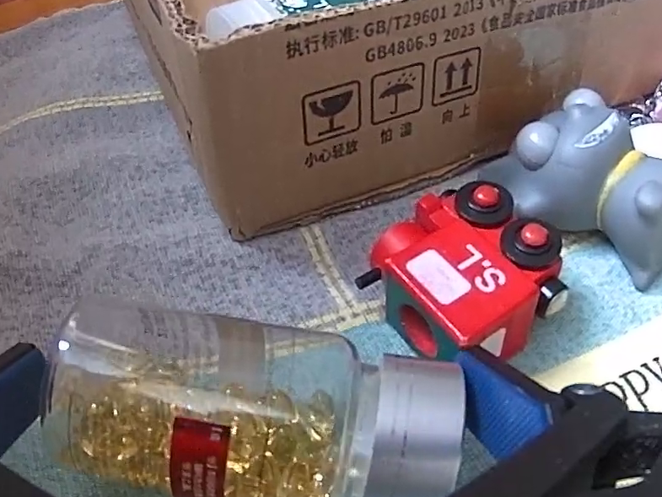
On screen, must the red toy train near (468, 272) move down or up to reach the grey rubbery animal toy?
Up
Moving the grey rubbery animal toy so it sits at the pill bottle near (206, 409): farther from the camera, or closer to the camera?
Closer
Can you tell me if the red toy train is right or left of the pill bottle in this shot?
Right
